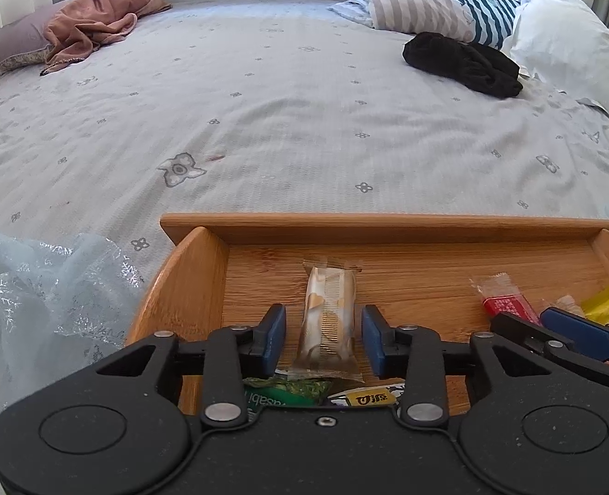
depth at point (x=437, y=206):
26.1 cm
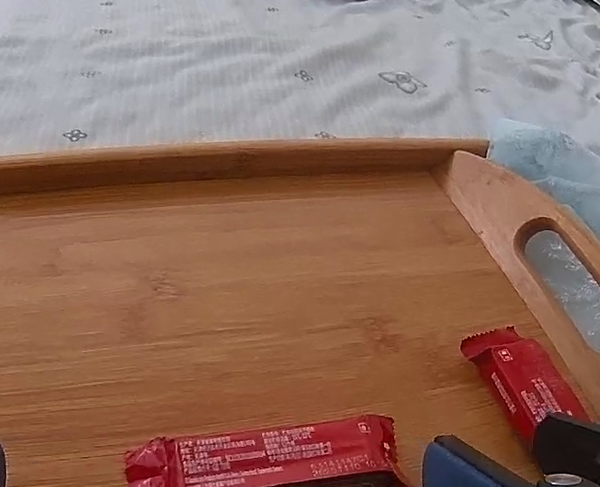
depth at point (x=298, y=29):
55.8 cm
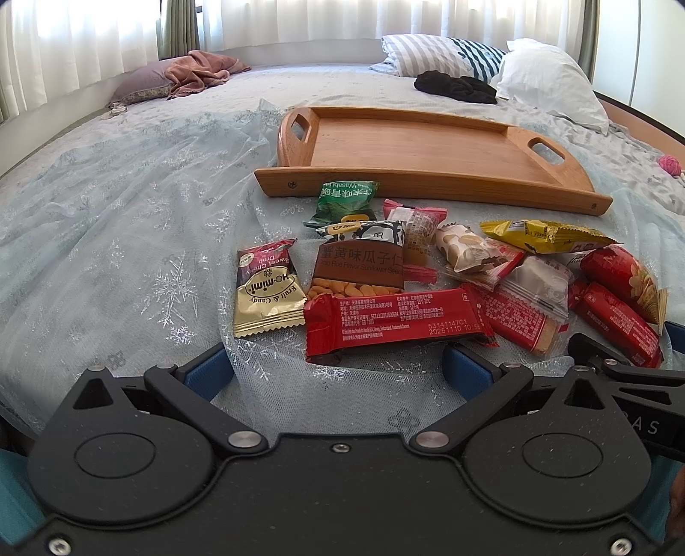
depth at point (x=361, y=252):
17.4 cm
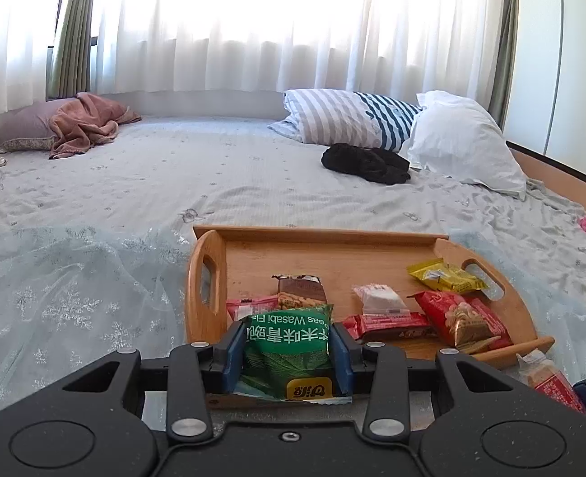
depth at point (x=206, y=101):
153.8 cm
